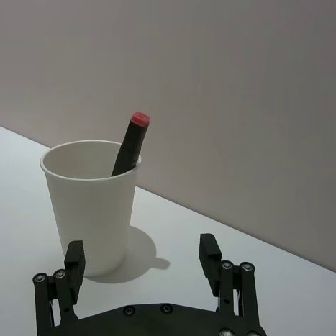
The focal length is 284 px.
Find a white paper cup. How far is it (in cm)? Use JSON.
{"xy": [91, 206], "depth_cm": 22.6}
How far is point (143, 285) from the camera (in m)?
0.257
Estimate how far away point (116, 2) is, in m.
0.347
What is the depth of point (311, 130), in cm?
24.6
